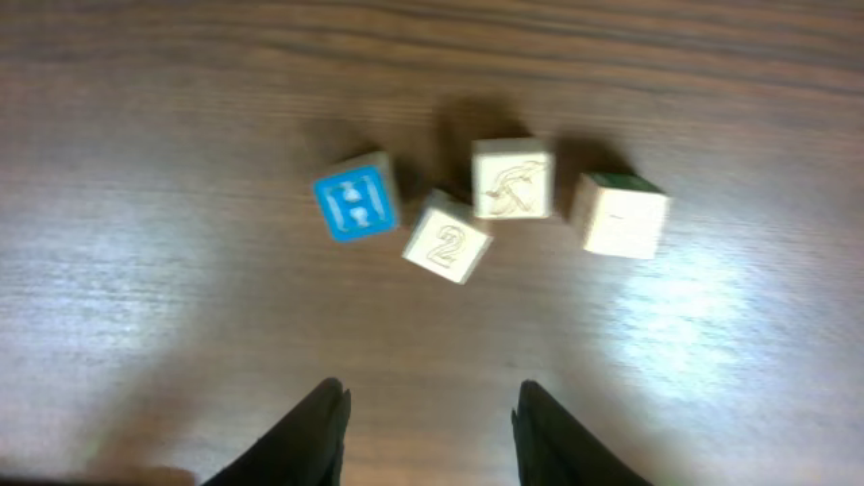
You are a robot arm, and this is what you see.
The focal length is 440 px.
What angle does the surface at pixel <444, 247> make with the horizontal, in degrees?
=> 3 deg.
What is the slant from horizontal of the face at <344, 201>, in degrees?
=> 8 deg.
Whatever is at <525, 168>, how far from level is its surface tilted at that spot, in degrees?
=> 1 deg.
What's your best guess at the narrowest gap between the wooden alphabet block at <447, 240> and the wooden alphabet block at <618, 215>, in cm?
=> 4.2 centimeters.
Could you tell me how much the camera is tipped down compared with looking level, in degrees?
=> 66 deg.
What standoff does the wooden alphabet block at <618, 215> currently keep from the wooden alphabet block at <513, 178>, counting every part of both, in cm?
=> 1.2 centimeters.
